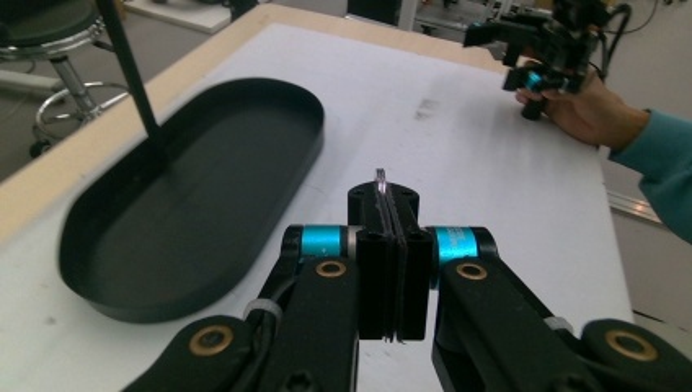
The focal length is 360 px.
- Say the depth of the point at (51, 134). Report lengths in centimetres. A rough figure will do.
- about 112 cm
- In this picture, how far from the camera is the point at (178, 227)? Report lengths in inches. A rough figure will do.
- about 12 in
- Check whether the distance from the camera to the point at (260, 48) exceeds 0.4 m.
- yes
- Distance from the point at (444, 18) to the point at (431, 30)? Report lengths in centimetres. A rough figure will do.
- about 22 cm
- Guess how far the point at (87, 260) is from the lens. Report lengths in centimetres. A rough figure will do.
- about 28 cm
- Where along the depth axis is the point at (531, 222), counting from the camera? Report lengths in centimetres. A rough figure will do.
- about 34 cm
